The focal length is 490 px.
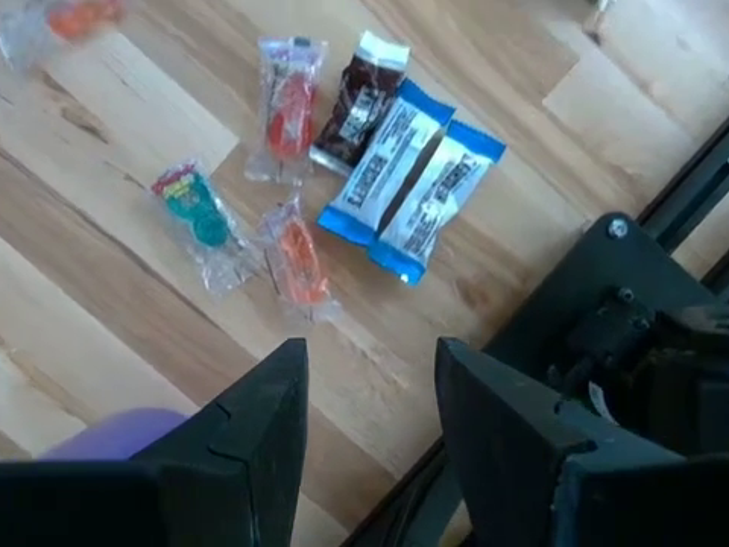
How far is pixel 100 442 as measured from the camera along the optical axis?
10.67 inches

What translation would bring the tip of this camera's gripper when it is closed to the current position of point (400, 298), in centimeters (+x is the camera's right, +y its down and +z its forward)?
(1.7, -0.4, 18.0)

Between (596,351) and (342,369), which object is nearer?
(596,351)

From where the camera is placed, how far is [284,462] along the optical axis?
0.08 m

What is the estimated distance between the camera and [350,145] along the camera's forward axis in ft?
0.89

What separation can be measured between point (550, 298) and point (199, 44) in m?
0.24

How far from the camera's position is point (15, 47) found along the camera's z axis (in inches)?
10.18

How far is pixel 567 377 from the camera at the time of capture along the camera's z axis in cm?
26.9

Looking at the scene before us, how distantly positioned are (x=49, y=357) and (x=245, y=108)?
0.18 meters

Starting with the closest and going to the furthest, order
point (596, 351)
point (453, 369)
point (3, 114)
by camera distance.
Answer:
point (453, 369), point (596, 351), point (3, 114)

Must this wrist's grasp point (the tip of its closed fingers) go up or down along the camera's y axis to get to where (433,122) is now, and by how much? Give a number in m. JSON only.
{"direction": "up", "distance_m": 0.101}

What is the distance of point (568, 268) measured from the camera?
0.893 feet

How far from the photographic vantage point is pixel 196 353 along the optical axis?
0.920 feet

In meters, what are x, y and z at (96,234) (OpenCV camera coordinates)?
(-0.153, -0.022, 0.270)

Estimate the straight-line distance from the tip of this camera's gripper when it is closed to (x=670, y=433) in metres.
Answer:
0.12

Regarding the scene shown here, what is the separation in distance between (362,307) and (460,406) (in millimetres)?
198

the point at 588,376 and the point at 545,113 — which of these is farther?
the point at 545,113

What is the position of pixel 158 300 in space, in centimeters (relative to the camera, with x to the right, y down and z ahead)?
(-11.9, 1.5, 27.6)

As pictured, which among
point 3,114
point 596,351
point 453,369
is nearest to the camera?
point 453,369

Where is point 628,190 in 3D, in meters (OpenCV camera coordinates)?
(0.154, -0.049, 0.298)

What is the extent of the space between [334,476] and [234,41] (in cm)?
25.8

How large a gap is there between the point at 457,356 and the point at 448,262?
20.0 centimetres

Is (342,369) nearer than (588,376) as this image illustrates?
No

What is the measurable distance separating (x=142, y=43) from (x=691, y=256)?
0.34m

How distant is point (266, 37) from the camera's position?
27.2cm

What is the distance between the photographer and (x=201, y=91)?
27.1 cm

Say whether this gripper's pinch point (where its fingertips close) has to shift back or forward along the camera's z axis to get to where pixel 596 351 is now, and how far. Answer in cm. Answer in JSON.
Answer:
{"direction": "forward", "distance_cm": 12.3}
